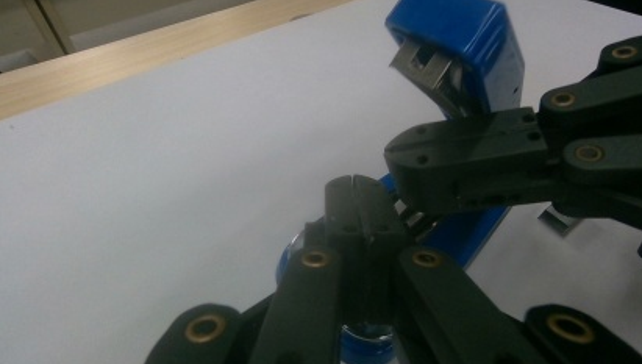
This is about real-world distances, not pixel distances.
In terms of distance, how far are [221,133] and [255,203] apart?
0.188ft

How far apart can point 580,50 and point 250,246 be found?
1.066 feet

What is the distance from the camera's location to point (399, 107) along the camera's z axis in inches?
8.87

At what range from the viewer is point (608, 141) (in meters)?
0.08

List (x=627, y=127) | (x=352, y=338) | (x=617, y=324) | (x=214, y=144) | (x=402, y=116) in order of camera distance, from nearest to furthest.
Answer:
(x=627, y=127) → (x=352, y=338) → (x=617, y=324) → (x=214, y=144) → (x=402, y=116)

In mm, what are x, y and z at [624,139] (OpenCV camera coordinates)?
(68, -9, 76)

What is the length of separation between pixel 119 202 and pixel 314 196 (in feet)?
0.31

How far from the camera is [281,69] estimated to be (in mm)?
248

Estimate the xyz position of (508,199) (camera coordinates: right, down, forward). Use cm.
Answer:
(4.9, 0.5, 8.9)

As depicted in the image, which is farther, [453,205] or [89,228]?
[89,228]

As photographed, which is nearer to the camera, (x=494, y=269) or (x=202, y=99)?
(x=494, y=269)

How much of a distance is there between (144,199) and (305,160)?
0.08 metres

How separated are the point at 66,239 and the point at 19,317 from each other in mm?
34

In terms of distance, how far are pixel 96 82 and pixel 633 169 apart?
0.32 metres

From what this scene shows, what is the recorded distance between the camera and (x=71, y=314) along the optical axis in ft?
0.41

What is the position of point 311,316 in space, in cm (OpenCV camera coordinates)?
(-0.1, 1.7, 4.4)

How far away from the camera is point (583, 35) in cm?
31.3

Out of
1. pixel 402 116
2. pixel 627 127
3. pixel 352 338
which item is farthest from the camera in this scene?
pixel 402 116

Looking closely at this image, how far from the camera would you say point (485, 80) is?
0.09 meters

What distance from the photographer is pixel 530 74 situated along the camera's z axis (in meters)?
0.26

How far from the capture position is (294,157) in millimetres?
189

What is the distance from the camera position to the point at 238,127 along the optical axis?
7.99 inches
